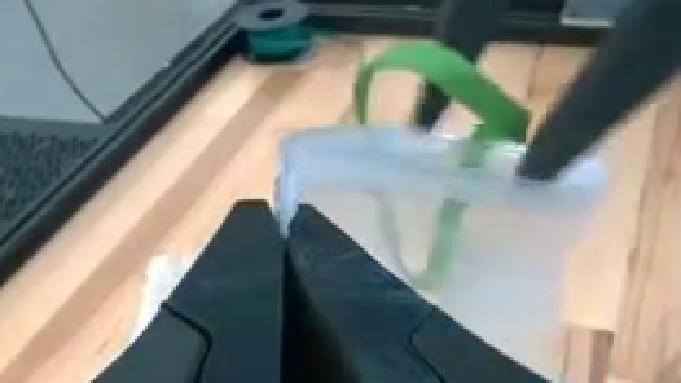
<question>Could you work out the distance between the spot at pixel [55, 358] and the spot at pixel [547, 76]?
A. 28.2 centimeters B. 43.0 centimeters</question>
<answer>B</answer>
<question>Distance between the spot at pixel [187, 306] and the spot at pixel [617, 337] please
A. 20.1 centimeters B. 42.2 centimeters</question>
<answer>B</answer>
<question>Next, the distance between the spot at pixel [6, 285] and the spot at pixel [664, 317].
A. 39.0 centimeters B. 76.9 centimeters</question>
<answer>A</answer>
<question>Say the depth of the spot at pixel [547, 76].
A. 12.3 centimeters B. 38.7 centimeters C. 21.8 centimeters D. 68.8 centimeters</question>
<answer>D</answer>
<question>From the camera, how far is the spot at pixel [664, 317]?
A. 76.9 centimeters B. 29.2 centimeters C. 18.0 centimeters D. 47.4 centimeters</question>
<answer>D</answer>
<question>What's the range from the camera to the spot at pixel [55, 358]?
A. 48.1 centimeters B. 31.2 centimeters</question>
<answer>A</answer>
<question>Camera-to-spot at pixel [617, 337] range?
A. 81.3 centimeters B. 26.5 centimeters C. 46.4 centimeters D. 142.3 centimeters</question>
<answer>C</answer>
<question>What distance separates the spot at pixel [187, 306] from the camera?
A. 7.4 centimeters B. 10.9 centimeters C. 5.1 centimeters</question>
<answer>A</answer>
